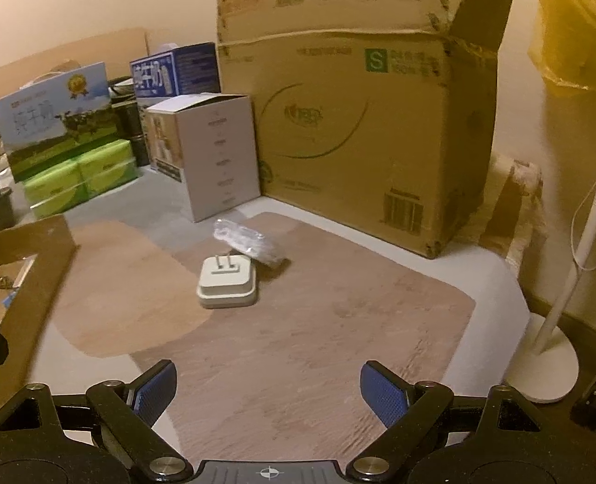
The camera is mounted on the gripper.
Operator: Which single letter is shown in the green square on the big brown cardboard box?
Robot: S
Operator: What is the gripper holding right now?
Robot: The gripper is open and isn't holding anything.
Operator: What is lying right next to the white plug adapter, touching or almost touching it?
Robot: A clear, crinkly plastic-wrapped item
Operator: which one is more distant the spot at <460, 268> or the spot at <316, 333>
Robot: spot at <460, 268>
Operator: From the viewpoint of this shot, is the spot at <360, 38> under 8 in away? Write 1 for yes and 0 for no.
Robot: 0
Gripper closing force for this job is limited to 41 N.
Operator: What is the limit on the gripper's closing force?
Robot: 41 N
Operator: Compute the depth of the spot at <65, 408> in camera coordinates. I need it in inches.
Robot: 2.7
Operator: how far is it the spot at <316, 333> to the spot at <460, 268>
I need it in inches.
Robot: 8.3
